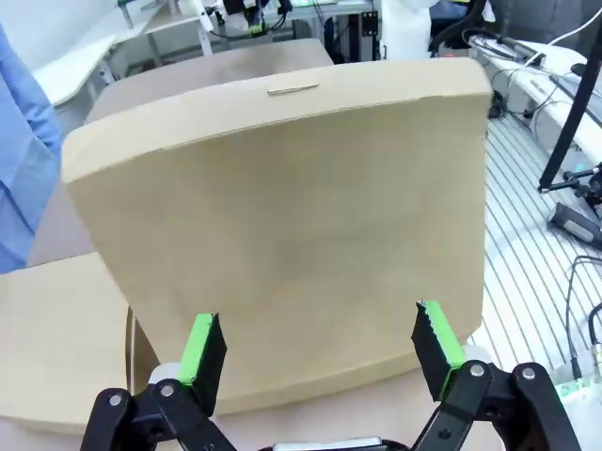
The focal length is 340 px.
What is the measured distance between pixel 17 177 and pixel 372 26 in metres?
1.860

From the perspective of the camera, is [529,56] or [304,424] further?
[529,56]

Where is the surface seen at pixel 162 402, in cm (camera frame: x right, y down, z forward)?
(-4.0, 5.0, 8.4)

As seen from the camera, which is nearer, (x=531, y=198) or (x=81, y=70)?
(x=531, y=198)

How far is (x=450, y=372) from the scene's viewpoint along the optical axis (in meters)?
0.093

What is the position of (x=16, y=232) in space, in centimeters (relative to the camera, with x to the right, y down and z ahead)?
(-47.2, 0.3, 42.6)

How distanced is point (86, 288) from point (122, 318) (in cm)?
6.0

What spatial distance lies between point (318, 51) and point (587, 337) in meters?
0.839

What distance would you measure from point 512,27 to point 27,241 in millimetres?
3735

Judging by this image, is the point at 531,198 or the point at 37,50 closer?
the point at 531,198

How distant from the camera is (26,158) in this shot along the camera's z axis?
0.457 meters

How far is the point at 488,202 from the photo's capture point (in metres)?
0.611

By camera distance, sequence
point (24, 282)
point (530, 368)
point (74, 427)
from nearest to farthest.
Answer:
point (530, 368)
point (74, 427)
point (24, 282)

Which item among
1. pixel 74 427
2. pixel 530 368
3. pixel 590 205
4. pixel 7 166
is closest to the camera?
pixel 530 368

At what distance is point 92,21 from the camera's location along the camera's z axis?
220.0 centimetres

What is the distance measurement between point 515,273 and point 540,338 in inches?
4.95

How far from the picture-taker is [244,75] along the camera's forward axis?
69.5 cm

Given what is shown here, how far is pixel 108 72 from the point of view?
1.341 meters

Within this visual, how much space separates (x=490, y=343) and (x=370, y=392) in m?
0.270

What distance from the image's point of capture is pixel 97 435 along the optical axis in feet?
0.221

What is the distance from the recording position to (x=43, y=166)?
0.512 meters

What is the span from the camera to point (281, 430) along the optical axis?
11.01 inches

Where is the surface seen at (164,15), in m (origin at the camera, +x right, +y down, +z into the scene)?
(-0.751, -1.183, 1.510)
